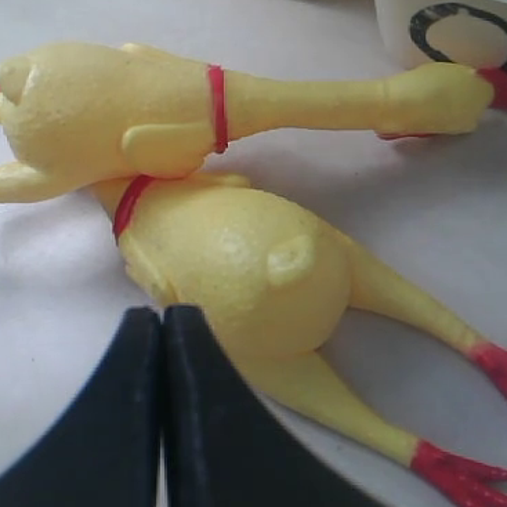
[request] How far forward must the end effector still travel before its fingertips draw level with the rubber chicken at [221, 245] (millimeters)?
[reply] 183 mm forward.
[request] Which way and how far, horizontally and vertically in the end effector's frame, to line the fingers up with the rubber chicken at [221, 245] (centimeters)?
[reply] Shift 3 cm to the right and 7 cm down.
